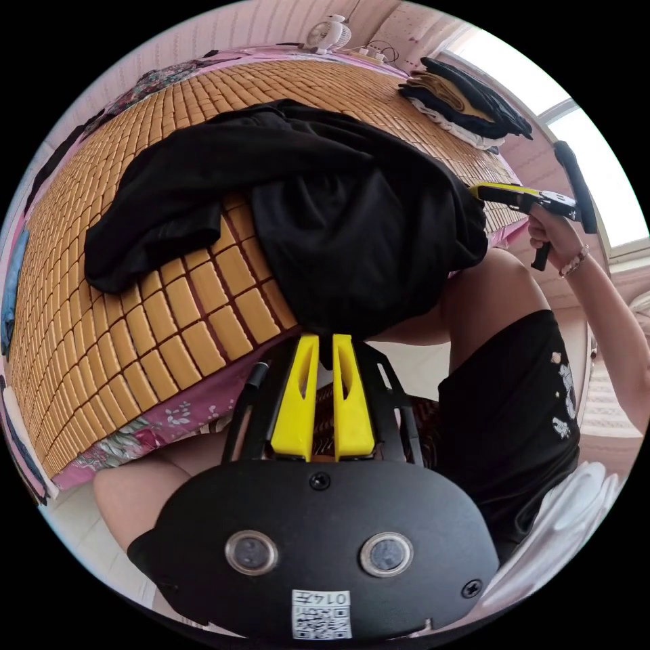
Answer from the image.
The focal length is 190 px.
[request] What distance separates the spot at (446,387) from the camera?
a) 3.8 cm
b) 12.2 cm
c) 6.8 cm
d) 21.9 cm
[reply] d
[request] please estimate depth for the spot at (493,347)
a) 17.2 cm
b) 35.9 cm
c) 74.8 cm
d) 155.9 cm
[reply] a
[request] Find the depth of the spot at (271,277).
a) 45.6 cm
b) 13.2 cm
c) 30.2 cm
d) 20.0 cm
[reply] b
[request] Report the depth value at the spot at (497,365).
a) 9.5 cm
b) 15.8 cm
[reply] b
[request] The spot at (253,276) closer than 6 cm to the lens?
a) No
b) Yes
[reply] a
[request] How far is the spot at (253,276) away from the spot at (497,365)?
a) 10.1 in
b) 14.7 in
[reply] a
